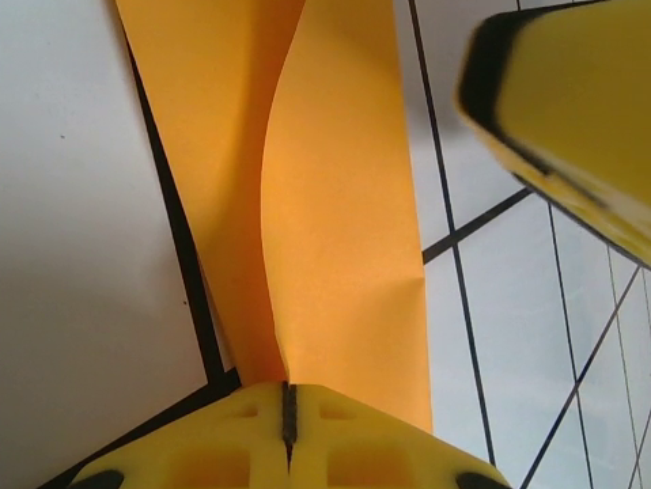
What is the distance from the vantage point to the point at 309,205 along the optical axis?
0.11m

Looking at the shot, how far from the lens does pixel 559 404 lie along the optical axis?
0.24m

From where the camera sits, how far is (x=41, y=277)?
0.07m

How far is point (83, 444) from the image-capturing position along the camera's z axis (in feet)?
0.25

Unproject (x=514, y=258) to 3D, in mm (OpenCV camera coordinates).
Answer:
(72, 5, 212)

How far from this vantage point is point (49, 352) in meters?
0.07

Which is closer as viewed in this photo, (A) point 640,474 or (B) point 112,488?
(B) point 112,488

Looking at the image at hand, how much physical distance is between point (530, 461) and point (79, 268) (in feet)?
0.64

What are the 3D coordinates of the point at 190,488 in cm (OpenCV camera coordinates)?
(-1.8, 3.3, 7.3)

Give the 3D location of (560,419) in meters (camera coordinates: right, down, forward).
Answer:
(0.102, 0.075, 0.245)

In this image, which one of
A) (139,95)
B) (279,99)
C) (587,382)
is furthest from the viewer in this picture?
(587,382)

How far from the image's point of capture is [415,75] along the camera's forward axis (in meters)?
0.16

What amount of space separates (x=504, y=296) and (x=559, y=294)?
6.6 cm

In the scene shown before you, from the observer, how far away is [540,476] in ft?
0.72

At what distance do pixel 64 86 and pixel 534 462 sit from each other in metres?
0.21

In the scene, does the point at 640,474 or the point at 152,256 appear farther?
the point at 640,474

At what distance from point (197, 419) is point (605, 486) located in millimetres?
291

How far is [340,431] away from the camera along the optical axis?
0.08m

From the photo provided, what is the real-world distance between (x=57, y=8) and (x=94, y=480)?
0.210ft

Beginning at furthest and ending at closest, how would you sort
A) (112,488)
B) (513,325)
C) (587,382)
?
(587,382)
(513,325)
(112,488)

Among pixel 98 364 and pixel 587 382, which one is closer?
pixel 98 364

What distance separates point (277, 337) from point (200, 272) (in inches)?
0.84

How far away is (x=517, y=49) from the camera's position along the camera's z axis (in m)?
0.07
